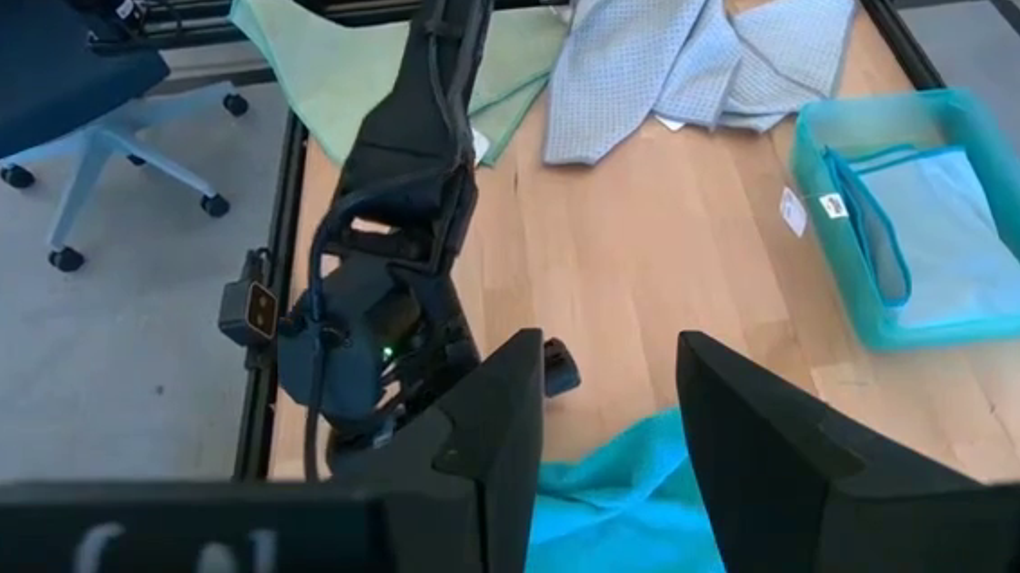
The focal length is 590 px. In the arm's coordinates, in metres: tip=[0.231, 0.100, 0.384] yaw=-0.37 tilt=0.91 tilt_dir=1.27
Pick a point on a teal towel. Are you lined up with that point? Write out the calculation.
Teal towel: pixel (620, 512)
Spot straight below the gripper: (617, 544)
Error right in the image ≈ 0.003 m
Error up in the image ≈ 0.022 m
Image right, in the arm's axes = (cos(yaw), sin(yaw)) = (cos(-0.37), sin(-0.37)) = (0.932, -0.362)
Image up, in the arm's axes = (-sin(yaw), cos(yaw)) = (0.362, 0.932)
Move = error right × image right + error up × image up = 0.003 × (0.932, -0.362) + 0.022 × (0.362, 0.932) = (0.011, 0.019) m
New position = tip + move = (0.231, 0.100) + (0.011, 0.019) = (0.242, 0.119) m
Length of the move = √(0.011² + 0.019²) = 0.022 m
Lined up (within 0.02 m)? 0.022 ≥ 0.02, so no
